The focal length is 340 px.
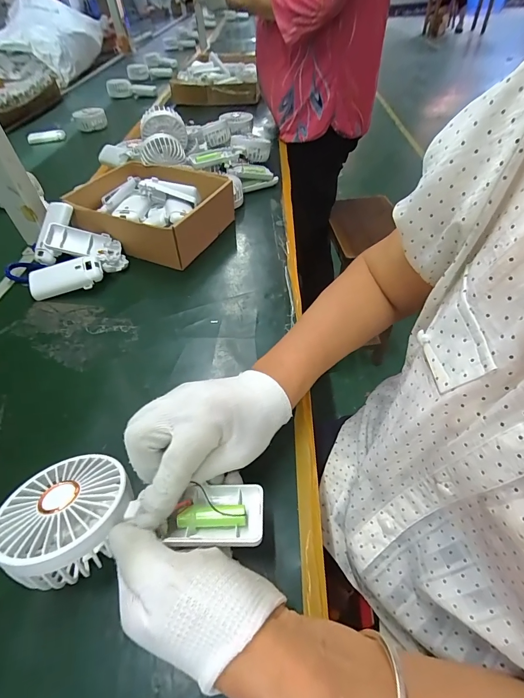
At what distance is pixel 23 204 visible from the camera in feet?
1.634

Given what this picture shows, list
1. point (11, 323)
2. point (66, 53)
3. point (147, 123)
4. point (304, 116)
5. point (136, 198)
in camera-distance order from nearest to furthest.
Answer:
point (11, 323), point (136, 198), point (147, 123), point (304, 116), point (66, 53)

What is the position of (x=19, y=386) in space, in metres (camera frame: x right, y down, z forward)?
(-0.261, 0.040, 0.366)

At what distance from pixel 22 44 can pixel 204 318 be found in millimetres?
1464

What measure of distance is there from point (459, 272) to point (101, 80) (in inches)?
68.39

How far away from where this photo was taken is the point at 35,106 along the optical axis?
1048 millimetres

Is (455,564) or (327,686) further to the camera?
(455,564)

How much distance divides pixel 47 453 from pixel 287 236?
0.449 m

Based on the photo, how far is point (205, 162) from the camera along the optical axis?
64.3cm

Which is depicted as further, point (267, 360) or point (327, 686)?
point (267, 360)

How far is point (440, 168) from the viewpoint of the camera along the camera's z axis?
9.55 inches

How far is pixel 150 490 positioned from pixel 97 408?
6.27 inches

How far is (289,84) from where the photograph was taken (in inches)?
31.83

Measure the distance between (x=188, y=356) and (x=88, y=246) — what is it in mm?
243

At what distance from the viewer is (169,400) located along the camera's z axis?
0.258m

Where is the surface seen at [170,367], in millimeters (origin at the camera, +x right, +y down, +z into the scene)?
(-103, 21, 386)

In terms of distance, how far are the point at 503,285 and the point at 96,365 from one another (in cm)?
38.3

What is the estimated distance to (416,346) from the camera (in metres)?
0.320

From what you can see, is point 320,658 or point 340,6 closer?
point 320,658

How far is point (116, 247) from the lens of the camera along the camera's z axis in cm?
51.0

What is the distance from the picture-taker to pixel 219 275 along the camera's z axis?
19.75 inches

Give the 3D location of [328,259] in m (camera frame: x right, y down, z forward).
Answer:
(0.217, -0.291, 1.114)

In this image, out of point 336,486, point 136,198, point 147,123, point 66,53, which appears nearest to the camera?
point 336,486
